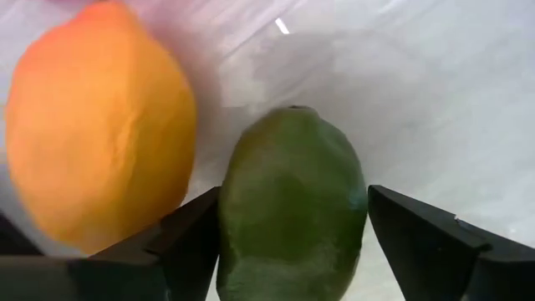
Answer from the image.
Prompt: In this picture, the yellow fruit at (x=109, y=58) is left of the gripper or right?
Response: Left.

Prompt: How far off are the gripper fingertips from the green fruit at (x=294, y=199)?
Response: About 35 millimeters.

